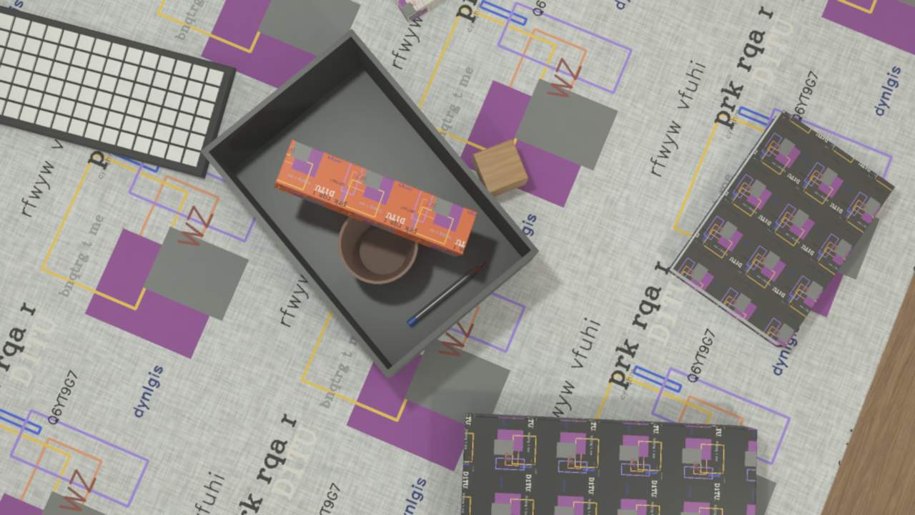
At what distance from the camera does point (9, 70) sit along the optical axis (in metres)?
1.215

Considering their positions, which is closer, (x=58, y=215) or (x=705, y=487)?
(x=705, y=487)

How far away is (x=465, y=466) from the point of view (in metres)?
1.140

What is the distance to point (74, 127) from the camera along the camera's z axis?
1.210 metres

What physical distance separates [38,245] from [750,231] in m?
0.793

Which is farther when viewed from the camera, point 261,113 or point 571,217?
point 571,217

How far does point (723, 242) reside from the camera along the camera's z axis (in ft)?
3.885

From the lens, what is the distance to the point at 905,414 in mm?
2122

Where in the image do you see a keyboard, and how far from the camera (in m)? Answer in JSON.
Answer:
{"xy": [110, 92], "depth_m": 1.216}

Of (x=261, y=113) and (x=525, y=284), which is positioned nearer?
(x=261, y=113)

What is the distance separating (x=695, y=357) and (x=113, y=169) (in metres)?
0.689

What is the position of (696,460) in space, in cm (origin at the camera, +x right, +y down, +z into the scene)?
(25.3, 21.4, 114.1)

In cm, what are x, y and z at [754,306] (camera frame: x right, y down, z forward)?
(32.4, 5.3, 117.8)

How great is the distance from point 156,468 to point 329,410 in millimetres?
201

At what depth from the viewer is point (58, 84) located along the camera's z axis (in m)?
1.214

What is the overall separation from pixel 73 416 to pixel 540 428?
51.7 centimetres

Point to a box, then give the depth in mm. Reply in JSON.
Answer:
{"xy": [375, 199], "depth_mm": 1084}

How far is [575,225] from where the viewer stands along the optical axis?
3.997ft

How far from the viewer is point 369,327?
120.5 centimetres
